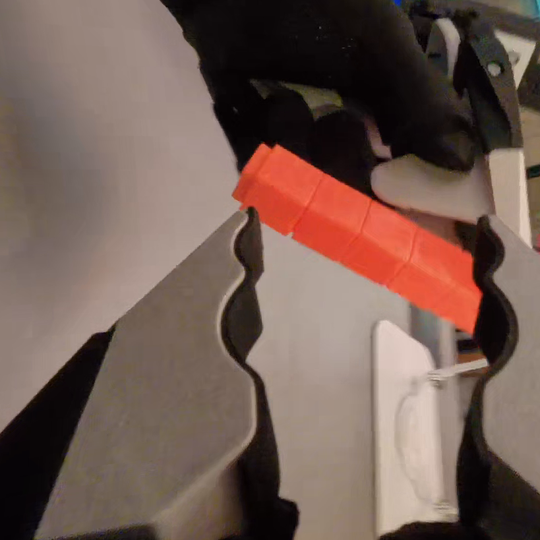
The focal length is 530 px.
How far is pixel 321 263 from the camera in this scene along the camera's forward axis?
1.539ft

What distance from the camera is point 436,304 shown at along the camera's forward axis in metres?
0.174

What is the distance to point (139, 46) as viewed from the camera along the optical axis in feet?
1.089

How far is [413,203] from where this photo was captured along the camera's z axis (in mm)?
199

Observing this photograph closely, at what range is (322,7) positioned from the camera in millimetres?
203

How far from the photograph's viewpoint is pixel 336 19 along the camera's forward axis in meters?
0.203

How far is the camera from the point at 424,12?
10.39 inches

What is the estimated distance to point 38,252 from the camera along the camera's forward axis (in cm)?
25.7
